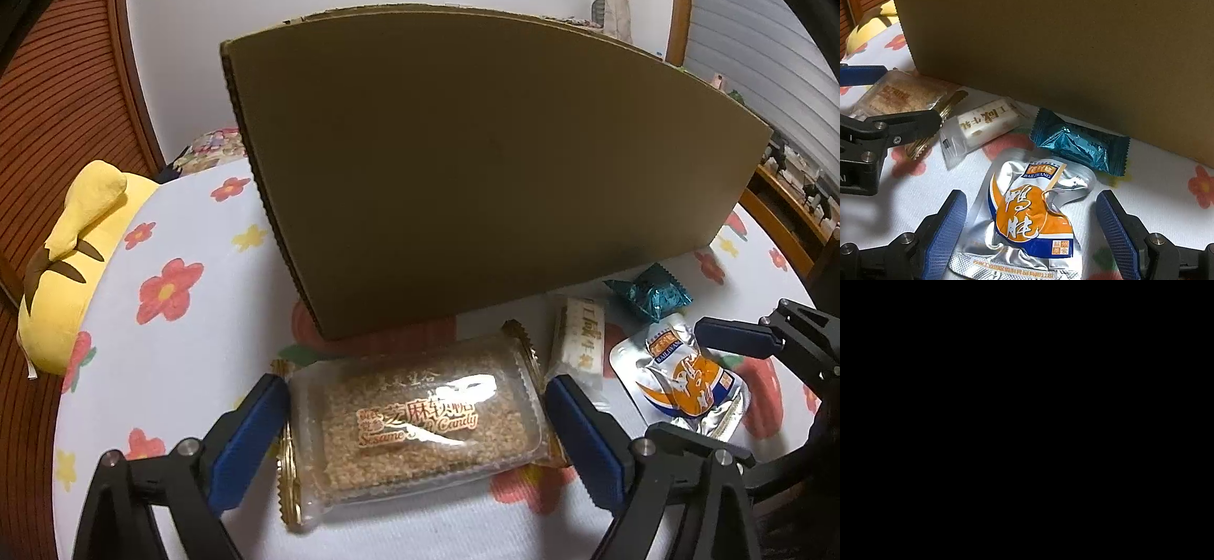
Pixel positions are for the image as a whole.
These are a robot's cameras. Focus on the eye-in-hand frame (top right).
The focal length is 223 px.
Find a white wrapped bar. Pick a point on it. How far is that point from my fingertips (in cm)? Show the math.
Where the fingertips would meet: at (1033, 198), depth ≈ 12.9 cm
White wrapped bar: at (986, 121), depth ≈ 13.9 cm
Forward = object depth - fingertip depth = 13.9 - 12.9 = 1.0 cm
Right of the fingertips ≈ -2.9 cm
Down from the fingertips ≈ -4.6 cm
Total distance = √(forward² + right² + down²) = √(1.0² + (-2.9)² + (-4.6)²) = 5.5 cm
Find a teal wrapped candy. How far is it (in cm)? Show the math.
Position in the image: (1080, 147)
Edges: (1032, 127), (1127, 159)
Apparent span = √((1127 - 1032)² + (159 - 127)²) = 100 px
Actual span ≈ 6.1 cm
Distance from the camera = focal length × actual span / apparent span = 223 × 6.1 / 100 = 13.6 cm
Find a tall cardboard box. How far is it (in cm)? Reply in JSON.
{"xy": [1091, 42], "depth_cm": 10.7}
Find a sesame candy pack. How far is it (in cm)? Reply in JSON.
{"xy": [900, 96], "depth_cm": 14.9}
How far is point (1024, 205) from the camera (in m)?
0.104
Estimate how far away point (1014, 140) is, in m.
0.149
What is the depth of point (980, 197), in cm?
12.3
